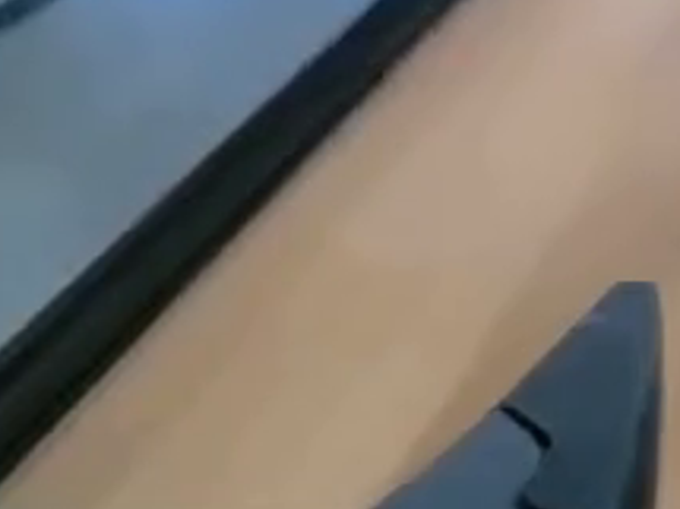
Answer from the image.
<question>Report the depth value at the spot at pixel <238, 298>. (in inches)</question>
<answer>14.4 inches</answer>
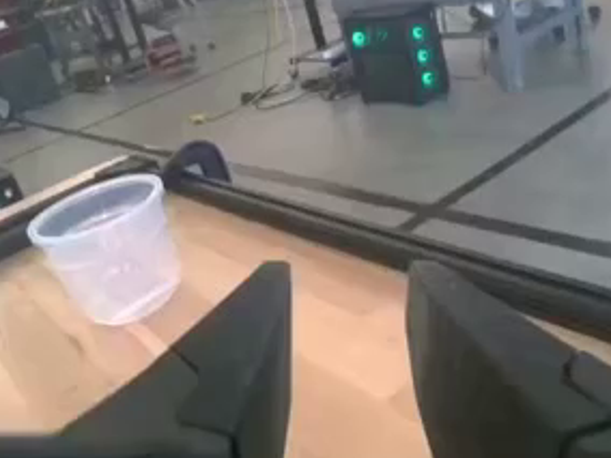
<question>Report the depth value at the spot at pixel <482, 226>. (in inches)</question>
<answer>89.6 inches</answer>
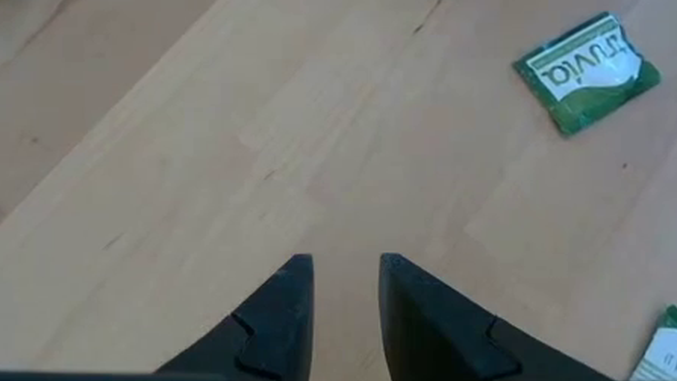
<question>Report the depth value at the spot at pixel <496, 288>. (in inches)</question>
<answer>7.7 inches</answer>
